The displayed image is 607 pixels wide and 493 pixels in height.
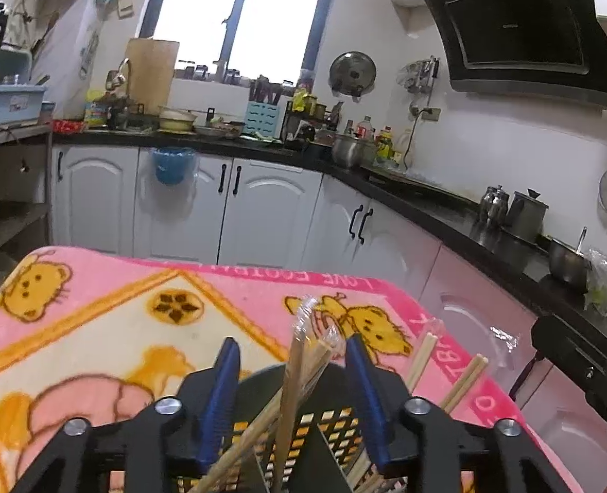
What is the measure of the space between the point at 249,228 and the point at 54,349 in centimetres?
116.7

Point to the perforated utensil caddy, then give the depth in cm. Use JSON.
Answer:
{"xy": [318, 438], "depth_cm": 18.5}

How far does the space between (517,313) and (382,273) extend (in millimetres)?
481

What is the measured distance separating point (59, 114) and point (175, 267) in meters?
1.366

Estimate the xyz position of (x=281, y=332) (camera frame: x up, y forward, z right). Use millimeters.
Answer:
(-126, 452, -32)

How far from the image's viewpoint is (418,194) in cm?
105.8

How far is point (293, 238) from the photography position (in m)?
1.509

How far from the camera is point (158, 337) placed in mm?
371

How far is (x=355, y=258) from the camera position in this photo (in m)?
1.101

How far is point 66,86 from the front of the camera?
112.8 centimetres

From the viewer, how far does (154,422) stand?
0.210 ft

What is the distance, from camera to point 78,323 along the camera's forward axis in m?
0.342

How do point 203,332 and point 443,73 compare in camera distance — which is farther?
point 443,73

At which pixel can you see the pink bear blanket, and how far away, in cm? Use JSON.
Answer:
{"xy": [92, 304], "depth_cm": 38.7}

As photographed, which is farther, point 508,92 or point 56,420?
point 508,92

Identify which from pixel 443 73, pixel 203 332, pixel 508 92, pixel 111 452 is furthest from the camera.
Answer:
pixel 443 73

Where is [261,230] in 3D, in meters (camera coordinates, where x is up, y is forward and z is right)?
(0.076, 1.451, -0.190)

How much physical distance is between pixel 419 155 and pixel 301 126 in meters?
0.676

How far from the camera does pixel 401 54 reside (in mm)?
1800
